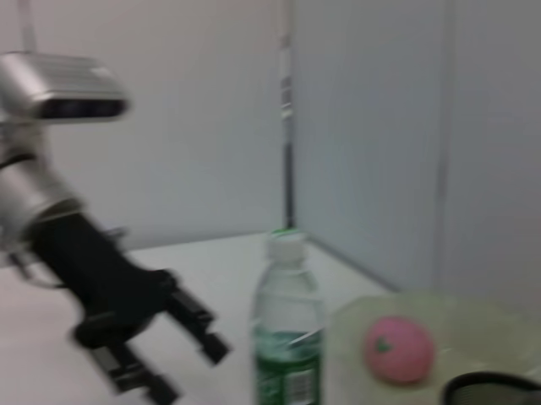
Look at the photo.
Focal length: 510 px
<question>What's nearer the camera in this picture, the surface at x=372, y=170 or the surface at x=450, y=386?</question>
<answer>the surface at x=450, y=386</answer>
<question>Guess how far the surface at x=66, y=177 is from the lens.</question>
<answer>about 830 millimetres</answer>
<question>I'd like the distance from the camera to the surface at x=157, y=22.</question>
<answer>about 815 millimetres</answer>
